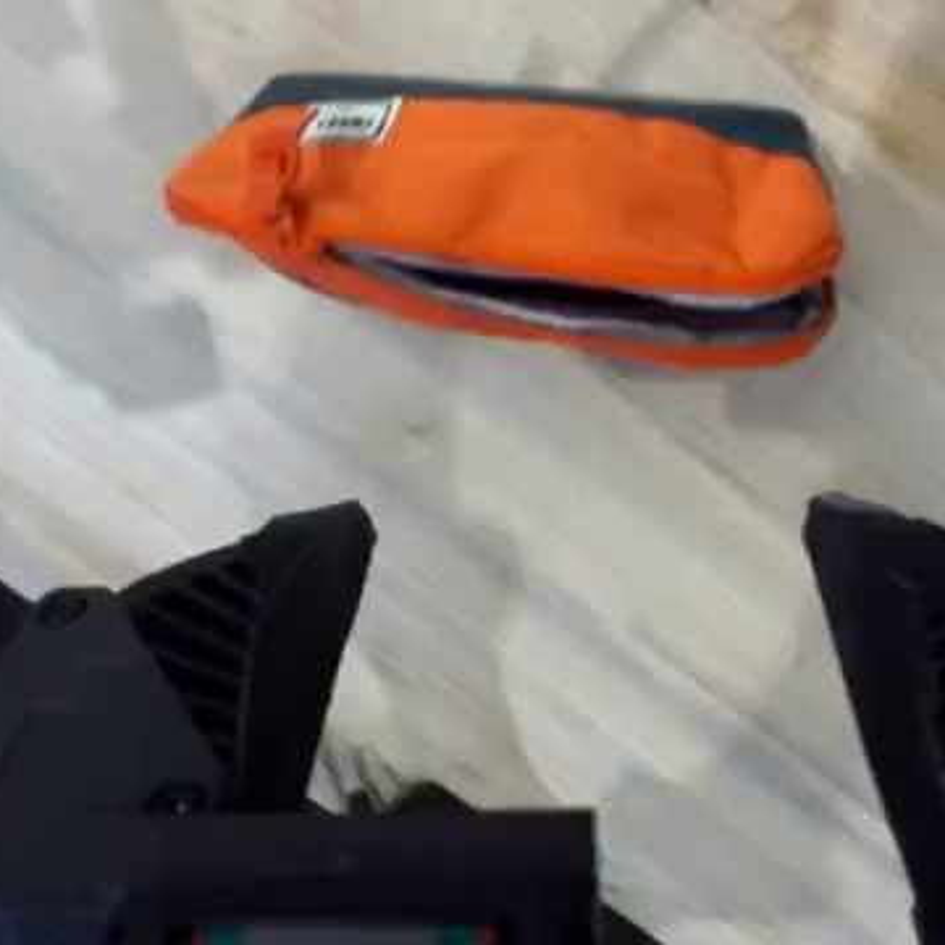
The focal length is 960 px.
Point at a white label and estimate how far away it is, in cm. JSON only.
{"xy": [350, 122], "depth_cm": 31.9}
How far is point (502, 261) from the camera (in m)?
0.275
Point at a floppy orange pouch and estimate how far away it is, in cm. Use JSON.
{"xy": [607, 224], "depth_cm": 27.7}
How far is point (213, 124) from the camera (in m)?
0.383
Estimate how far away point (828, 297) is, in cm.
32.2
